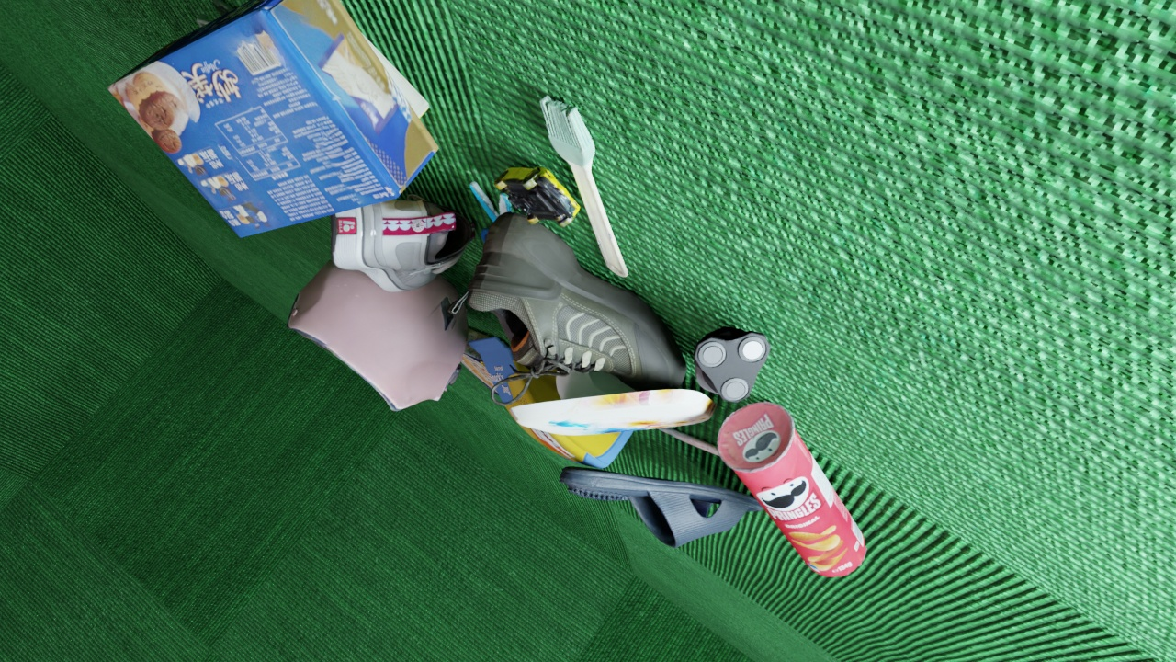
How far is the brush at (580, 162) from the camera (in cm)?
65.0
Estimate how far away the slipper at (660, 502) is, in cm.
104.2
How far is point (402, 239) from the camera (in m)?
0.866
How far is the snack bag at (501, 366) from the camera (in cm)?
105.3
